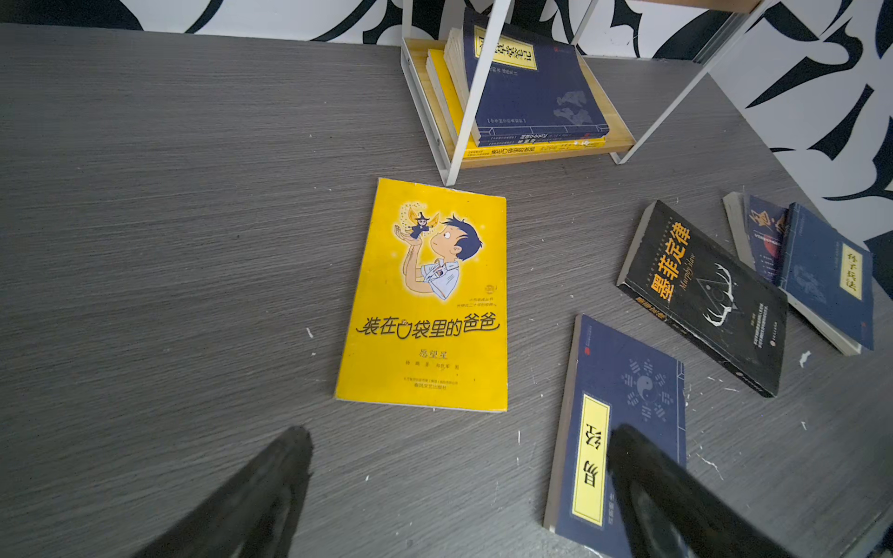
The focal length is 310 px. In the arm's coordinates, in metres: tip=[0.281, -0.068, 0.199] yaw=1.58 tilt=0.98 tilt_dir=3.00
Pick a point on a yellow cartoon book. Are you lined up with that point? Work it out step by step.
Yellow cartoon book: at (424, 294)
Going straight down, the gripper lands at: (404, 448)
Offset right in the picture ≈ 0.009 m
Offset up in the picture ≈ 0.122 m
Picture right, in the arm's axes = (cos(yaw), sin(yaw)) = (cos(1.58), sin(1.58)) = (-0.009, 1.000)
Picture up, in the arm's axes = (-sin(yaw), cos(yaw)) = (-1.000, -0.009)
Move = offset right × picture right + offset up × picture up = 0.009 × (-0.009, 1.000) + 0.122 × (-1.000, -0.009) = (-0.122, 0.008) m
New position = tip + move = (0.281, -0.068) + (-0.122, 0.008) = (0.159, -0.060) m
Distance to move = √((-0.122)² + 0.008²) = 0.122 m
Lined up (within 0.02 m)? 0.122 ≥ 0.02, so no
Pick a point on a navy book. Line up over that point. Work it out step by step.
Navy book: at (531, 87)
Going straight down, the gripper lands at: (404, 448)
Offset right in the picture ≈ 0.118 m
Offset up in the picture ≈ 0.354 m
Picture right, in the arm's axes = (cos(yaw), sin(yaw)) = (cos(1.58), sin(1.58)) = (-0.009, 1.000)
Picture up, in the arm's axes = (-sin(yaw), cos(yaw)) = (-1.000, -0.009)
Move = offset right × picture right + offset up × picture up = 0.118 × (-0.009, 1.000) + 0.354 × (-1.000, -0.009) = (-0.355, 0.115) m
New position = tip + move = (0.281, -0.068) + (-0.355, 0.115) = (-0.074, 0.047) m
Distance to move = √((-0.355)² + 0.115²) = 0.373 m
Lined up before the move (within 0.02 m)? 0.373 ≥ 0.02, so no
